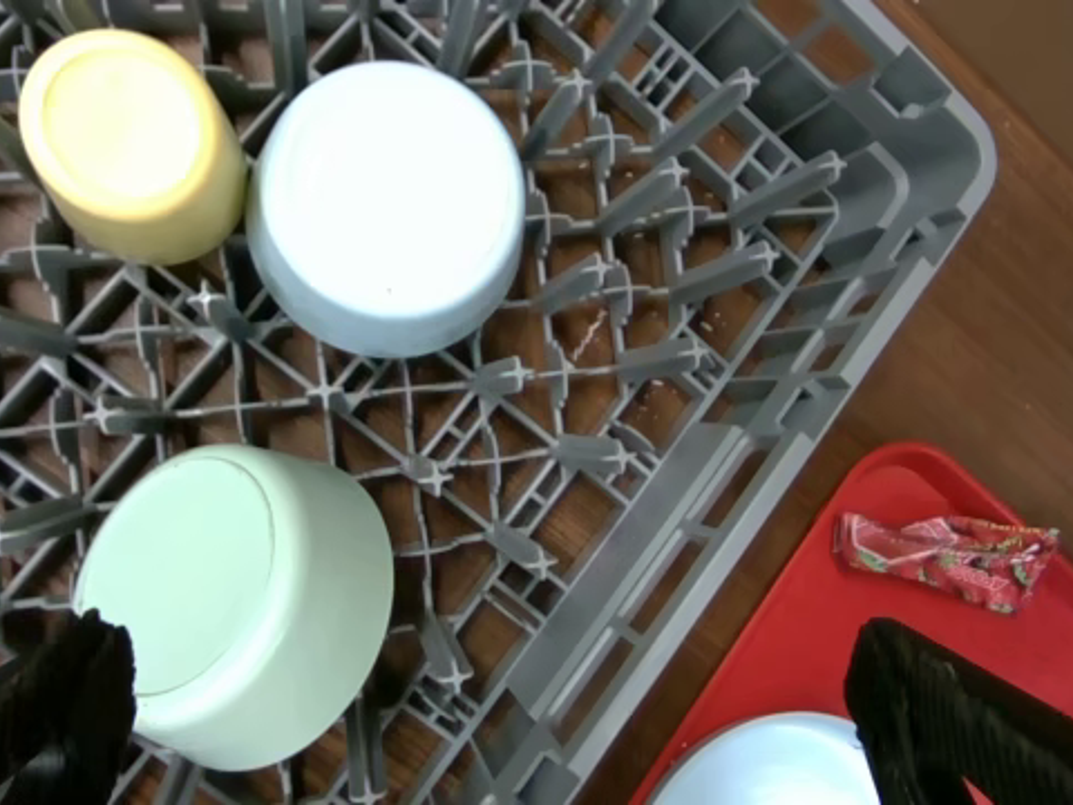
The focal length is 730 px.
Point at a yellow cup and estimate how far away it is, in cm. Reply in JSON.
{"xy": [128, 137], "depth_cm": 22.0}
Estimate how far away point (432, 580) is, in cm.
35.2
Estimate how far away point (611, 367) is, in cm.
36.3
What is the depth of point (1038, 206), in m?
0.440
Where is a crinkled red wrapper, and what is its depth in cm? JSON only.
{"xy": [964, 555], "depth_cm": 40.4}
